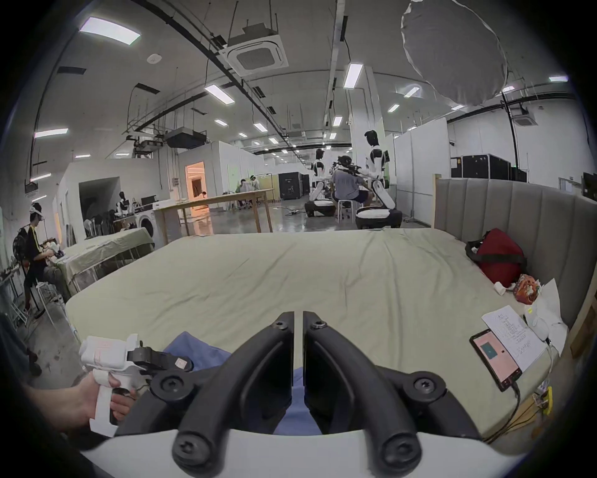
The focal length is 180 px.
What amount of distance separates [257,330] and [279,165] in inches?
327.92

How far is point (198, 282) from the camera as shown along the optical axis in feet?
1.93

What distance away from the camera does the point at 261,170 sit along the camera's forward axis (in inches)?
305.91

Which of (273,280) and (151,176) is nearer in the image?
(273,280)

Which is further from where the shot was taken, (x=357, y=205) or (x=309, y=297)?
(x=357, y=205)

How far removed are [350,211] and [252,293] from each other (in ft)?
11.07

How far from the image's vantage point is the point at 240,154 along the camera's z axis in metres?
7.54

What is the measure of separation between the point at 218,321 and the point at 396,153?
13.820 ft

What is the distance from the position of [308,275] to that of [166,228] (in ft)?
8.90

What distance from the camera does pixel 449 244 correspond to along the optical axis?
0.68 meters

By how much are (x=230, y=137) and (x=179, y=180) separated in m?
3.25

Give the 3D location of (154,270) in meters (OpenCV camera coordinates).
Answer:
(-0.742, 0.159, 0.702)

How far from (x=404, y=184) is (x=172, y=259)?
3.87 m

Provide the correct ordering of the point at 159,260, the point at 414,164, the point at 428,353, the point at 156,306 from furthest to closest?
1. the point at 414,164
2. the point at 159,260
3. the point at 156,306
4. the point at 428,353

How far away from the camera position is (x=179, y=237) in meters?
2.65

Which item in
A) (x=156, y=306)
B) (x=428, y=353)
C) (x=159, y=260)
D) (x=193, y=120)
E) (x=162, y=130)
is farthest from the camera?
(x=193, y=120)

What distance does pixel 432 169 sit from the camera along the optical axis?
6.979 ft

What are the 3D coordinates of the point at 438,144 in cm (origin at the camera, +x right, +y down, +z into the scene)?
(209.7, -141.0, 183.0)

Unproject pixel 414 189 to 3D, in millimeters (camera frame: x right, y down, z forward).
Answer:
(2175, -928, 2784)

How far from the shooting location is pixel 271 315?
0.41 meters

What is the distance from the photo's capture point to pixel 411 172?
2756 millimetres

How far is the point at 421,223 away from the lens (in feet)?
8.93

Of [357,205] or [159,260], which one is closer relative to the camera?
[159,260]
